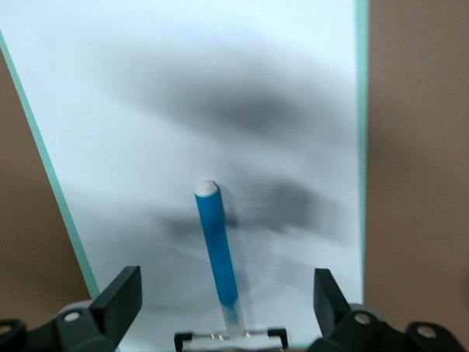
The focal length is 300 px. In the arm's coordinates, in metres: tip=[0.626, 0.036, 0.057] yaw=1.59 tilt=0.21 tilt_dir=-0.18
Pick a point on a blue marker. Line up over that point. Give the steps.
Blue marker: at (207, 193)
Going straight down, the gripper lands at: (237, 223)
Error right in the picture: about -0.018 m
Error up in the picture: about 0.029 m
Picture right, in the arm's axes = (cos(yaw), sin(yaw)) = (cos(1.59), sin(1.59)) = (-0.019, 1.000)
Picture up, in the arm's axes = (-sin(yaw), cos(yaw)) = (-1.000, -0.019)
Move = error right * picture right + error up * picture up = -0.018 * (-0.019, 1.000) + 0.029 * (-1.000, -0.019) = (-0.029, -0.019) m
Goal = tip + move = (0.626, 0.036) + (-0.029, -0.019) = (0.597, 0.017) m
Distance to move = sqrt((-0.029)^2 + (-0.019)^2) = 0.035 m
Already lined up (within 0.02 m)? 0.035 >= 0.02, so no
